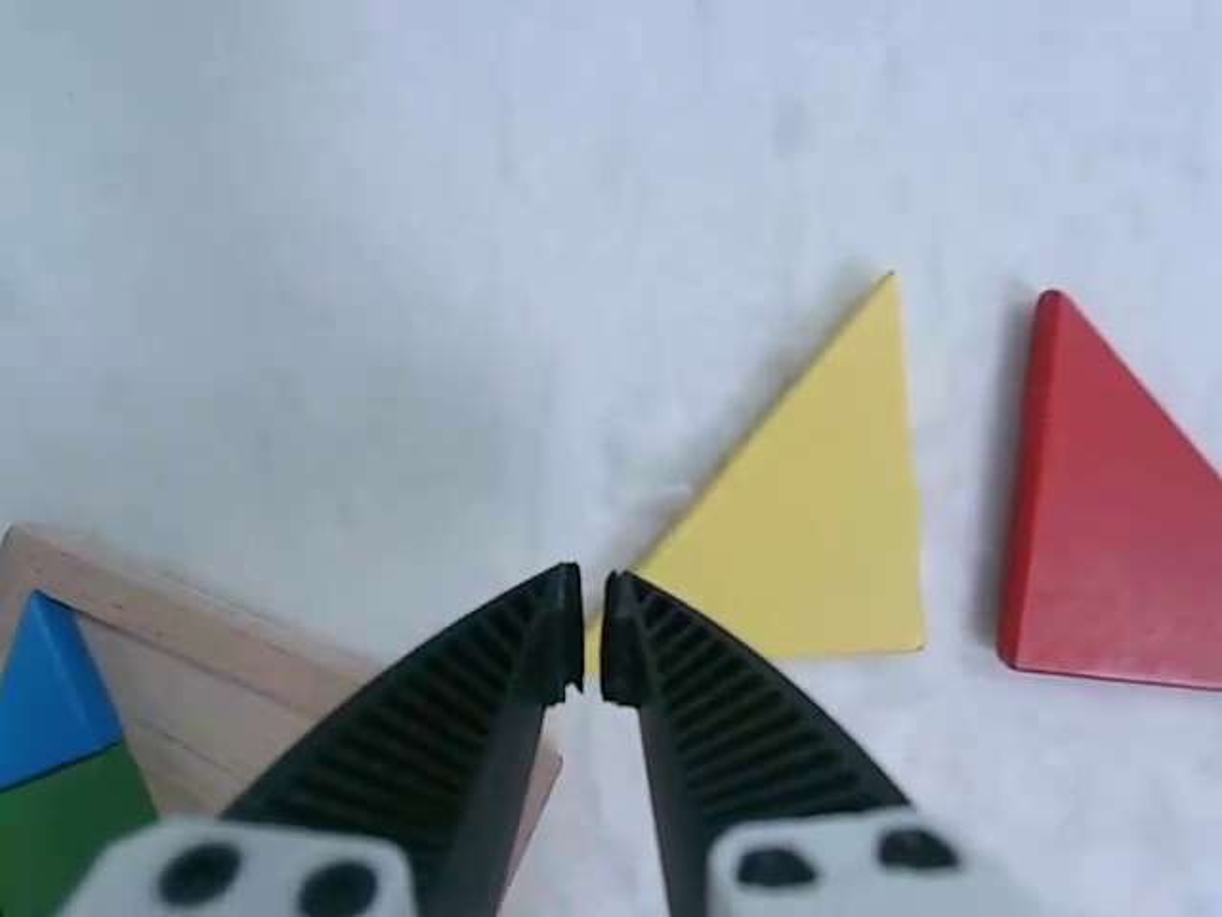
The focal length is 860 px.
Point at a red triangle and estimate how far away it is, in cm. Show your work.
Location: (1108, 518)
Edge pixels: (1106, 678), (1135, 374)
Apparent size = sqrt((1135 - 1106)^2 + (678 - 374)^2) = 305 px
True size ≈ 5.5 cm
Distance from the camera = focal length * true size / apparent size = 860 * 5.5 / 305 = 15.5 cm
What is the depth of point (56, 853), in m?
0.174
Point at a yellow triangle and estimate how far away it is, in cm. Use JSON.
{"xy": [821, 518], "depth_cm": 16.4}
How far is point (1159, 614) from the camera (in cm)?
15.6
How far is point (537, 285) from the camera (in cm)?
17.3
